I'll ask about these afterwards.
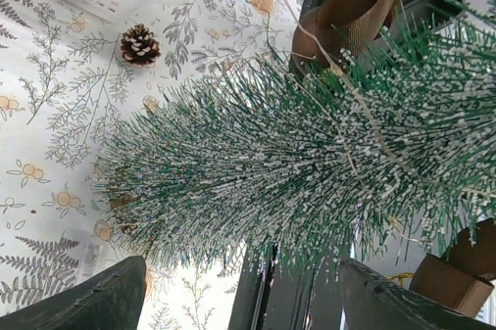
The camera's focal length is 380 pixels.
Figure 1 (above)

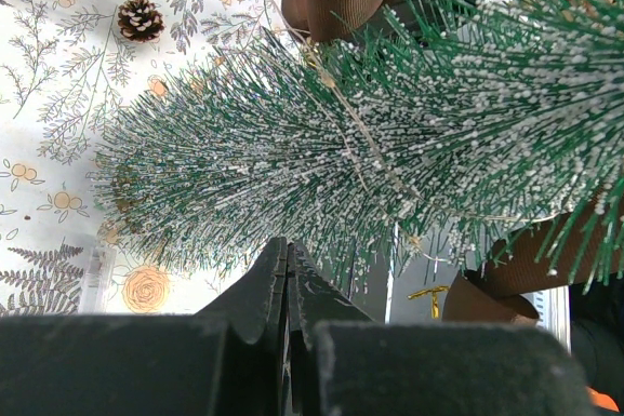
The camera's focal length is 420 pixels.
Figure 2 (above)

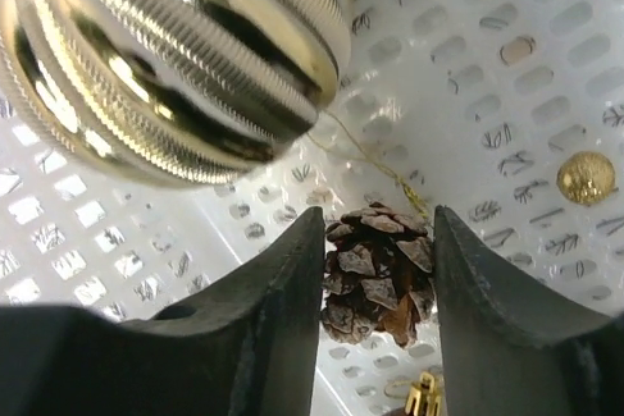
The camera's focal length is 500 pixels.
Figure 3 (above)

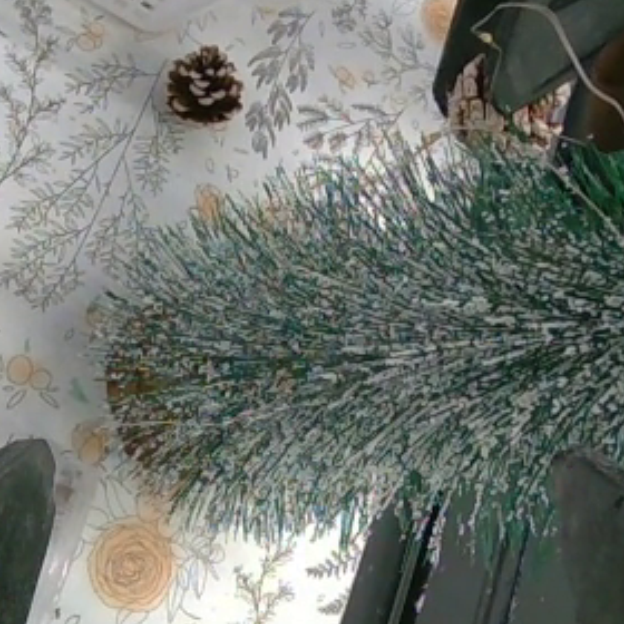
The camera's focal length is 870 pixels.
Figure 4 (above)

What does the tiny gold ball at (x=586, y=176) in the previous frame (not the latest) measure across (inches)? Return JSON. {"result_in": 0.6}
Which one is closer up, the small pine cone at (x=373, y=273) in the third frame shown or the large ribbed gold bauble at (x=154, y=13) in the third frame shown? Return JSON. {"result": "large ribbed gold bauble"}
